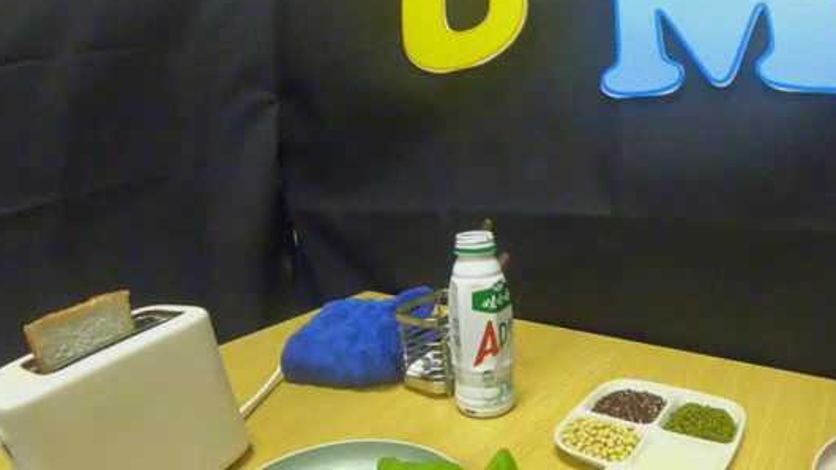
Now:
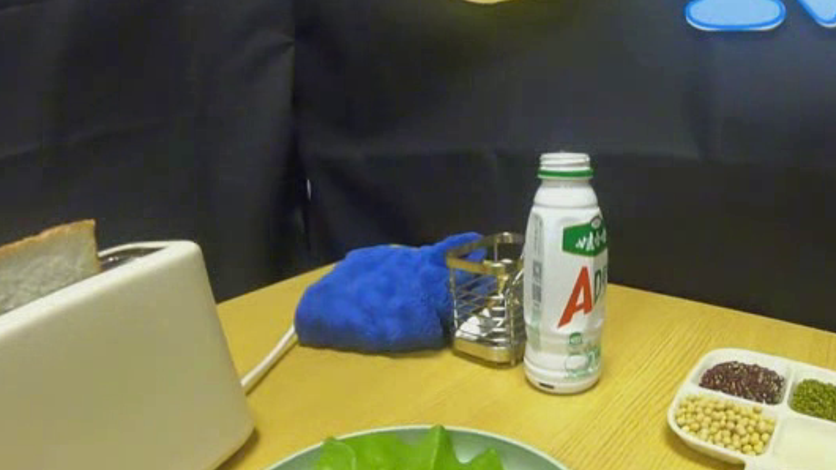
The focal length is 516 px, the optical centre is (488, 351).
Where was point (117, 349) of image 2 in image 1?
[153, 388]
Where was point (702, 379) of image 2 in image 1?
[594, 404]
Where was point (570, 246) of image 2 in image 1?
[477, 306]
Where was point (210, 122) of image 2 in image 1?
[204, 176]
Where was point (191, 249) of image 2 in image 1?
[202, 314]
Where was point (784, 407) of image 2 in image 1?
[655, 426]
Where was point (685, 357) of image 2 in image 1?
[587, 386]
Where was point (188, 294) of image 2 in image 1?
[201, 347]
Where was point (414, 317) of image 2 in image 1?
[372, 359]
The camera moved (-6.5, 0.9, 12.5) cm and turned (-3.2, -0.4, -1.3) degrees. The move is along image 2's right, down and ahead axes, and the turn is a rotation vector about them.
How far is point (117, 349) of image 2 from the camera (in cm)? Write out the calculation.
In image 1: (153, 388)
Lens distortion: too large to triangulate
Depth ≈ 23.0 cm
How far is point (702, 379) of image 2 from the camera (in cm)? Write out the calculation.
In image 1: (594, 404)
Lens distortion: too large to triangulate
Depth ≈ 40.7 cm
